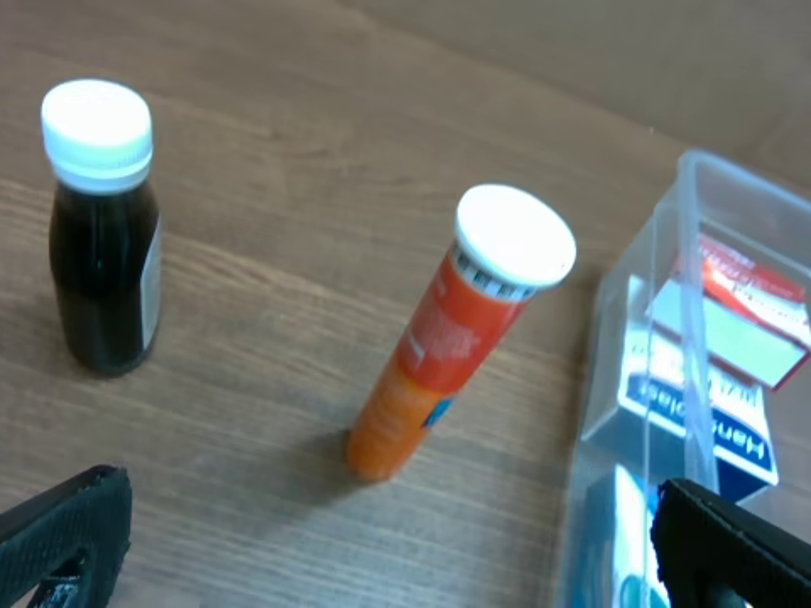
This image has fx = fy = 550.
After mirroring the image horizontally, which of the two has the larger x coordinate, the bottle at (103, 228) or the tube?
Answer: the bottle
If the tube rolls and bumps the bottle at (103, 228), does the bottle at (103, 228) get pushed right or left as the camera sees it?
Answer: left
